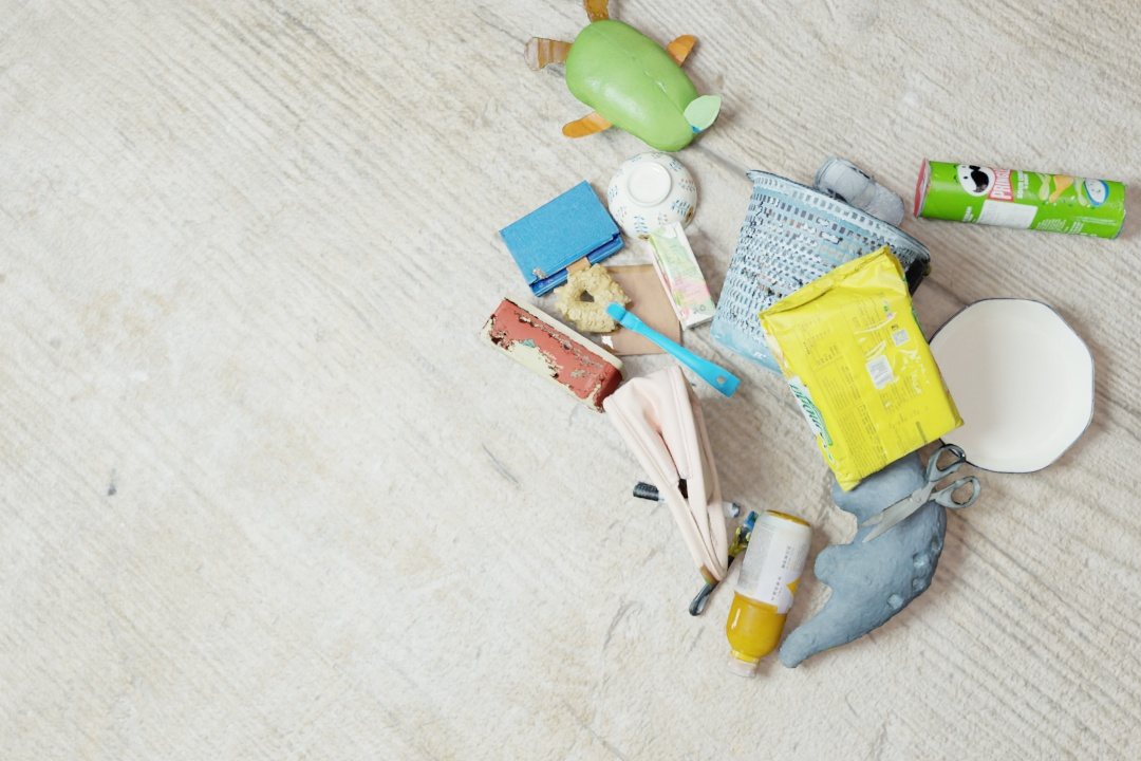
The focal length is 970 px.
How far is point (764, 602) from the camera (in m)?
1.081
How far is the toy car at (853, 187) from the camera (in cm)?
119.2
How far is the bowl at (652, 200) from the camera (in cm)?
120.2
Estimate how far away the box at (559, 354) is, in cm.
116.6
